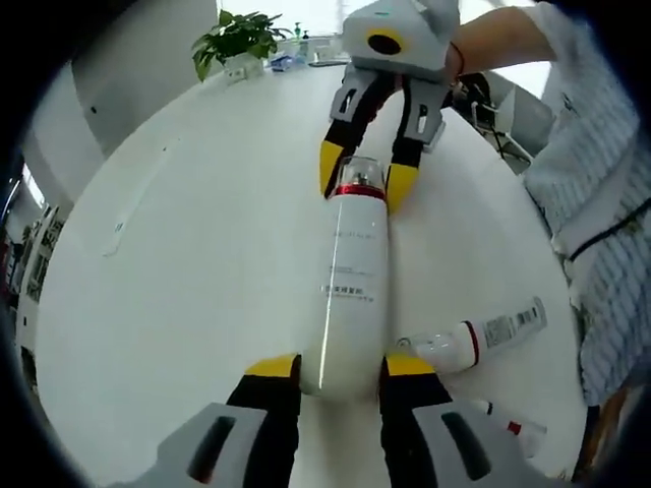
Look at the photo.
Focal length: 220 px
If you measured from the camera, would the white worktop seen at (183, 264) or point (512, 190) be closer?
[a] point (512, 190)
[b] the white worktop seen at (183, 264)
Answer: b
Would you say point (395, 304) or point (234, 104) is farther from the camera?
[a] point (395, 304)
[b] point (234, 104)
Answer: b
For the log: distance between the tall white bottle seen at (348, 295) and the white worktop seen at (183, 264)?
[a] 26.6 cm
[b] 15.1 cm
[c] 46.7 cm
Answer: b
Distance from point (287, 203) to point (193, 142)?
[a] 27.8 cm
[b] 40.8 cm
Answer: a
What's the distance from my viewpoint to point (193, 142)?
[a] 28.1 cm
[b] 44.8 cm
Answer: a
